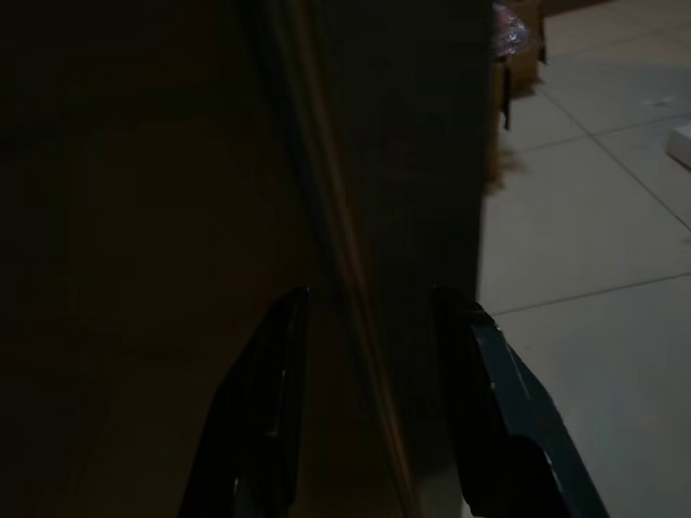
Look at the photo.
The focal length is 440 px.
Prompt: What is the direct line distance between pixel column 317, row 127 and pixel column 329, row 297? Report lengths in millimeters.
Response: 48

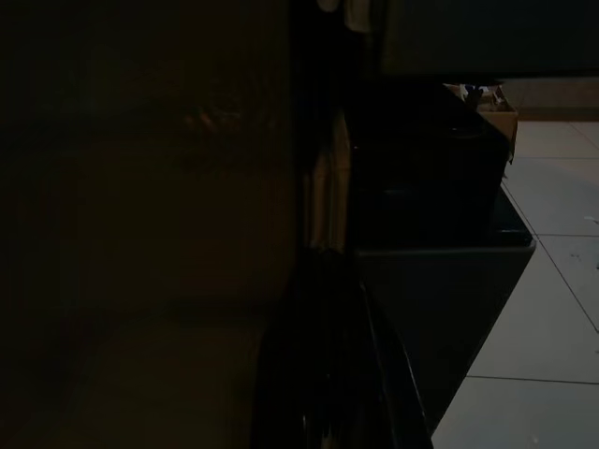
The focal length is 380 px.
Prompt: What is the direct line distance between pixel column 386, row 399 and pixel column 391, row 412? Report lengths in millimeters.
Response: 2

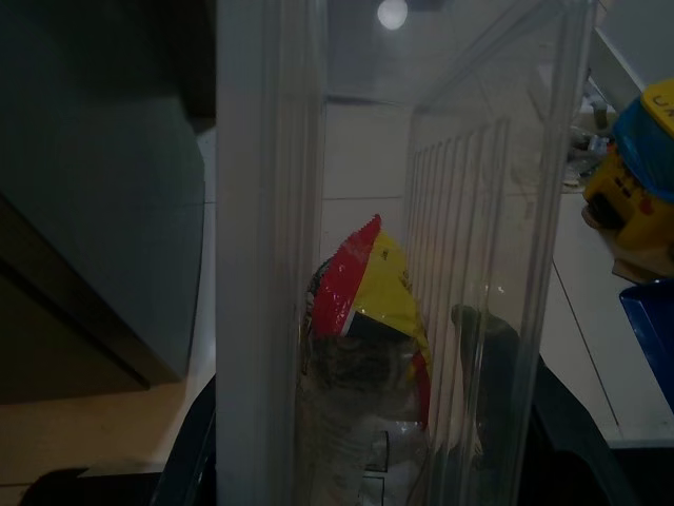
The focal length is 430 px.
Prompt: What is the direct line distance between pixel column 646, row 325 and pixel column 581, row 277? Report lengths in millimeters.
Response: 147

